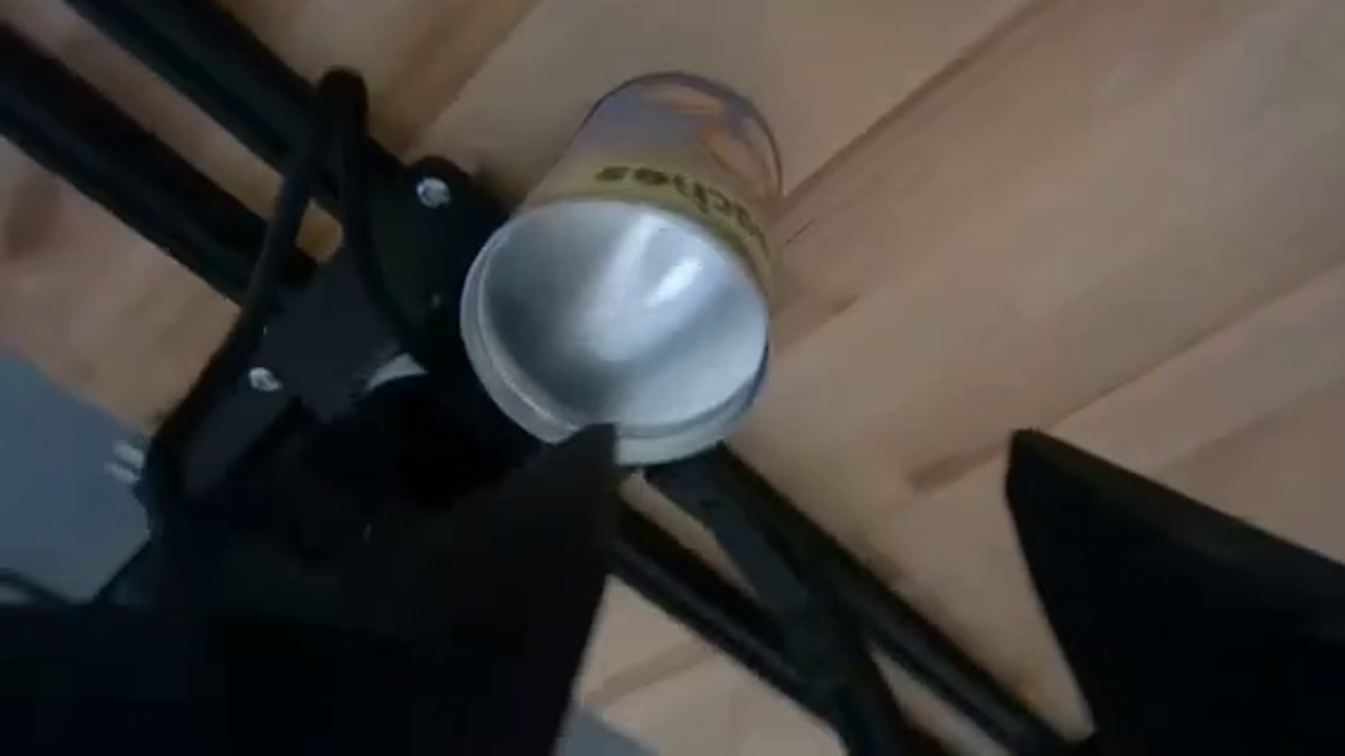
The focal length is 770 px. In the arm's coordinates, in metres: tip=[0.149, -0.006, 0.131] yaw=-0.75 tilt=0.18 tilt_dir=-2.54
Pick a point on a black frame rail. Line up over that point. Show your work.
Black frame rail: at (194, 217)
Going straight down, the gripper lands at: (809, 160)
Error right in the picture ≈ -0.200 m
Error up in the picture ≈ -0.016 m
Picture right, in the arm's axes = (cos(yaw), sin(yaw)) = (cos(-0.75), sin(-0.75)) = (0.732, -0.682)
Picture up, in the arm's axes = (-sin(yaw), cos(yaw)) = (0.682, 0.732)
Move = error right * picture right + error up * picture up = -0.200 * (0.732, -0.682) + (-0.016) * (0.682, 0.732) = (-0.157, 0.125) m
New position = tip + move = (0.149, -0.006) + (-0.157, 0.125) = (-0.008, 0.119) m
Length of the move = sqrt((-0.157)^2 + 0.125^2) = 0.201 m
Lined up to begin with (within 0.02 m)? 0.201 >= 0.02, so no
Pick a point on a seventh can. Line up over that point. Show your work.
Seventh can: at (618, 330)
Going straight down, the gripper lands at: (809, 160)
Error right in the picture ≈ -0.042 m
Error up in the picture ≈ -0.009 m
Picture right, in the arm's axes = (cos(yaw), sin(yaw)) = (cos(-0.75), sin(-0.75)) = (0.732, -0.682)
Picture up, in the arm's axes = (-sin(yaw), cos(yaw)) = (0.682, 0.732)
Move = error right * picture right + error up * picture up = -0.042 * (0.732, -0.682) + (-0.009) * (0.682, 0.732) = (-0.037, 0.022) m
New position = tip + move = (0.149, -0.006) + (-0.037, 0.022) = (0.112, 0.016) m
Length of the move = sqrt((-0.037)^2 + 0.022^2) = 0.043 m
Lined up to begin with (within 0.02 m)? 0.043 >= 0.02, so no
